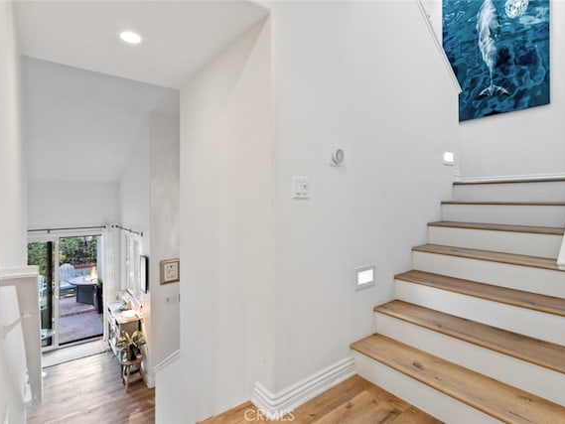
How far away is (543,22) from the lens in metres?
3.08

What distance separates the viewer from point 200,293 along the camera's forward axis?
228 centimetres

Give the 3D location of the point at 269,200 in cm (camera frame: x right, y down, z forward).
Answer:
(-7, -6, 158)

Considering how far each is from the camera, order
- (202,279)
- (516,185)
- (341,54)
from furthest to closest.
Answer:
(516,185), (202,279), (341,54)

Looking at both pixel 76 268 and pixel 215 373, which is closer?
pixel 215 373

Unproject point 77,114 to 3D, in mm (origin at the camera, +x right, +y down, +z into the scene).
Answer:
(-2594, -1233, 3743)

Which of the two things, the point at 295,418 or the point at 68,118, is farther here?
the point at 68,118

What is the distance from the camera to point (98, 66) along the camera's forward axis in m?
2.00

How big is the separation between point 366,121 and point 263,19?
90 cm

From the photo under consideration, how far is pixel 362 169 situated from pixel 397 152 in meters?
0.48

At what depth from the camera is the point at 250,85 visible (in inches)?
67.1

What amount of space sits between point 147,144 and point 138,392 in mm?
3833

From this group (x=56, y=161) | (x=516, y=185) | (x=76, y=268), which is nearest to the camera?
(x=516, y=185)

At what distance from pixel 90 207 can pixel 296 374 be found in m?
6.13

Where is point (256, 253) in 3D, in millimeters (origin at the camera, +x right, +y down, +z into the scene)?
(-146, 234, 1683)

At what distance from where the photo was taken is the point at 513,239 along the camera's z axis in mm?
2138

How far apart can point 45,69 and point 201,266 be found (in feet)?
8.41

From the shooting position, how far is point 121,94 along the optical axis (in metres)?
3.58

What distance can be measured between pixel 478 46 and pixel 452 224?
8.04 ft

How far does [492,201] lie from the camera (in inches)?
114

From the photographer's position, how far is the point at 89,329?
6480 mm

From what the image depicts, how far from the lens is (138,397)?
451 cm

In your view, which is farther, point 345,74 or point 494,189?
point 494,189
